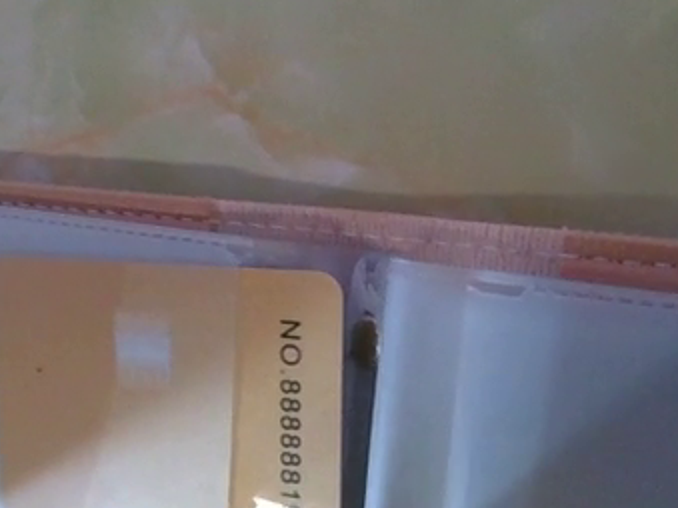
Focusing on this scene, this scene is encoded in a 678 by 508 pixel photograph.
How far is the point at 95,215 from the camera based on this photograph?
108 millimetres

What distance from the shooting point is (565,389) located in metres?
0.085

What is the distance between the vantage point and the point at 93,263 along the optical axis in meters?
0.107

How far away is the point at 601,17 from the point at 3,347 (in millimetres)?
92

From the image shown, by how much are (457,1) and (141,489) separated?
7.6 cm

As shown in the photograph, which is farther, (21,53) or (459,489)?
(21,53)

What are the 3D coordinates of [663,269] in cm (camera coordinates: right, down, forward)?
(3.4, 0.2, 8.1)

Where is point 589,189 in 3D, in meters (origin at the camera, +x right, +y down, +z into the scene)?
(0.028, -0.007, 0.088)

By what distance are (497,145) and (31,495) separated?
0.277 ft

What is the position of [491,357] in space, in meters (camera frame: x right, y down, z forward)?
(0.017, 0.012, 0.088)

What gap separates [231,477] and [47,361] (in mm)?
33

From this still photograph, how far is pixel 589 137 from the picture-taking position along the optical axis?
87 millimetres

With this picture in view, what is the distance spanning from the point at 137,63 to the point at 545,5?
55 millimetres

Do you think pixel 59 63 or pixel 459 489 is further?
pixel 59 63

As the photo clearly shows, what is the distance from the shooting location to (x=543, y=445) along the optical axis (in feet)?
0.283

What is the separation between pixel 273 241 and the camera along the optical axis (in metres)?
0.098

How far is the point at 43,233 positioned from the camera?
0.110 m

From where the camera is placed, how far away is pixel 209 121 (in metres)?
0.106

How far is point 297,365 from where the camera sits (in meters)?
0.096

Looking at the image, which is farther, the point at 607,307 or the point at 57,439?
the point at 57,439

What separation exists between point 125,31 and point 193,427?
5.5 centimetres
